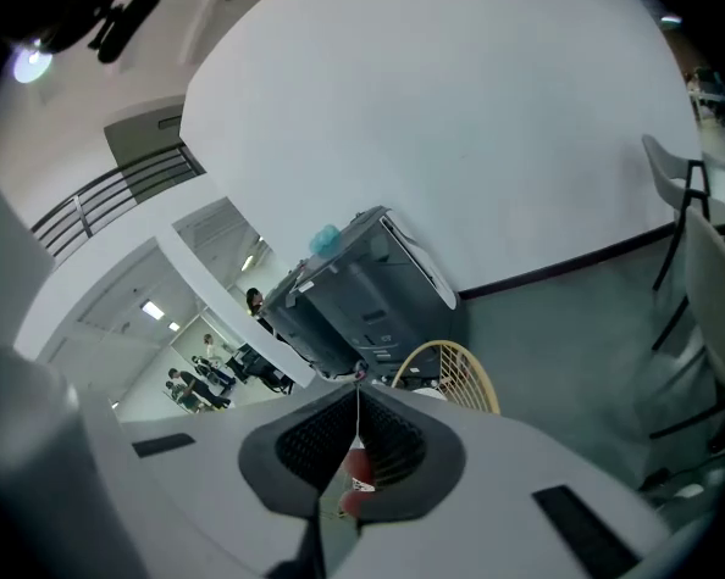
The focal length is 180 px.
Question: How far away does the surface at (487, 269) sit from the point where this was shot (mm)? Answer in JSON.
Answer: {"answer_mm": 1253}

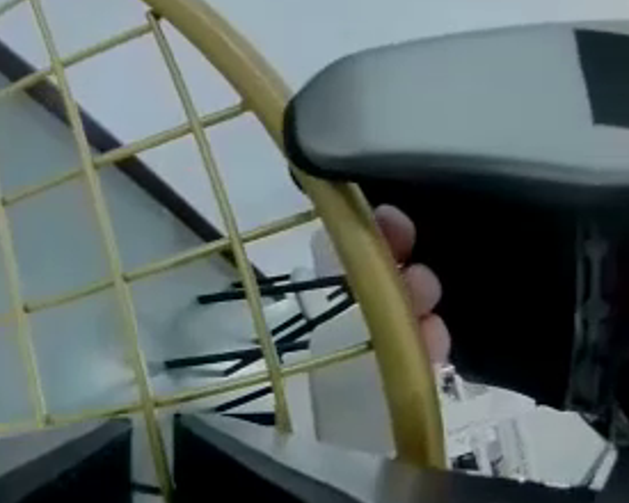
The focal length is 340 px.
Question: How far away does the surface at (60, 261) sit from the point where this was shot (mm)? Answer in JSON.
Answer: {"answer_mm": 784}

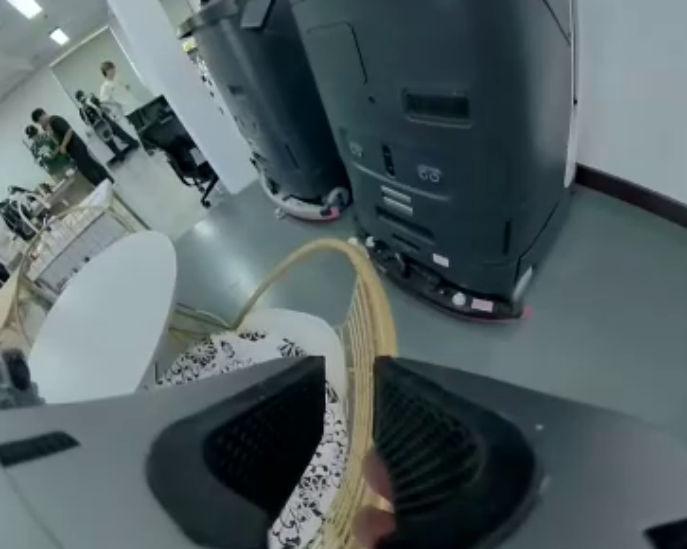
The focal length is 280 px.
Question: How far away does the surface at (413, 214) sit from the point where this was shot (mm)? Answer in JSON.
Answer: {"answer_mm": 715}

